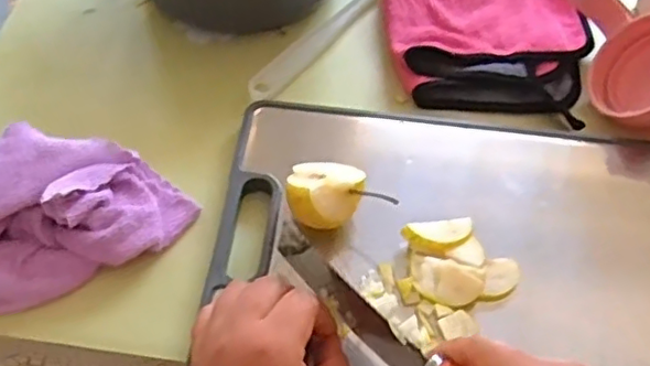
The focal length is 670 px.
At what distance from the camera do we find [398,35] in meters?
0.58

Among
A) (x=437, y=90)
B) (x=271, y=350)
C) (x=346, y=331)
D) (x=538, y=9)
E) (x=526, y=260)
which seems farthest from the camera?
(x=538, y=9)

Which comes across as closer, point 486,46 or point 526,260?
point 526,260

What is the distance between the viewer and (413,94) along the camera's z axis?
0.56 meters

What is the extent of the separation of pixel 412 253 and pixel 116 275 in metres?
0.20

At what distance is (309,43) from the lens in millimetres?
591

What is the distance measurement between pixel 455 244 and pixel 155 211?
20.5 centimetres

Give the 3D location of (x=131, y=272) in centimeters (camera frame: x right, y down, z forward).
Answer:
(-13.2, 6.1, 44.7)

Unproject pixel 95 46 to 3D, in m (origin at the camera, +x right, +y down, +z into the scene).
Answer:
(-0.203, -0.120, 0.591)

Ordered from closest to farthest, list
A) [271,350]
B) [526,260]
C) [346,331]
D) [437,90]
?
[271,350] → [346,331] → [526,260] → [437,90]

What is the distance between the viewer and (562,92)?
0.56m

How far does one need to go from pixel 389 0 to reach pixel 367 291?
0.985 feet

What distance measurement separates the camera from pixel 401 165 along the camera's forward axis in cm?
49.7

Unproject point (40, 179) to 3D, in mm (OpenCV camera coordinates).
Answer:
(-187, -3, 432)

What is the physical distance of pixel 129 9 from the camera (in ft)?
2.05

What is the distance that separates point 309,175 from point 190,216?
9.4cm

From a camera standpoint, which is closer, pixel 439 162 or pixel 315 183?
pixel 315 183

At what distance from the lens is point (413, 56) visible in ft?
1.85

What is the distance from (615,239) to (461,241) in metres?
0.11

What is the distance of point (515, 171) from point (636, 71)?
0.14m

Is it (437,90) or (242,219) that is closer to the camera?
(242,219)

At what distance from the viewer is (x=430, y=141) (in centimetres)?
50.7

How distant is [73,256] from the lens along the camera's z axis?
1.442 ft
